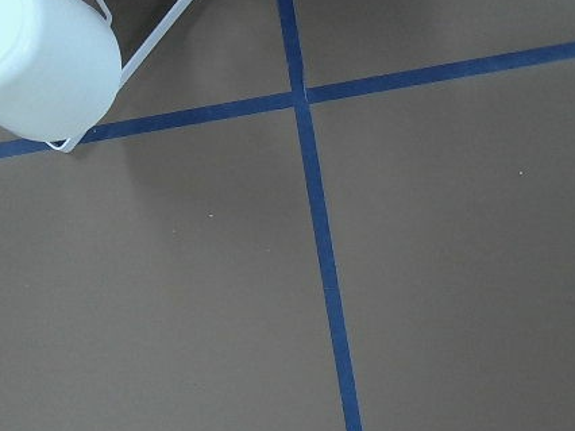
1. Give me the range from the camera to the white cup located at [11, 46]. Report lengths in centimetres.
23.5
2. Could you estimate how far the spot at [545, 224] is from the camera? Report lengths in centimetres.
39.0
3. Along the viewing direction, how far away is the spot at [304, 203]? Report lengths in centimetres.
39.1
4. What's the range from the camera to the spot at [389, 250]? Report lengths in centimetres.
39.0
5. is the spot at [541, 203] closer than 70 centimeters to the camera
(yes/no)
Yes.
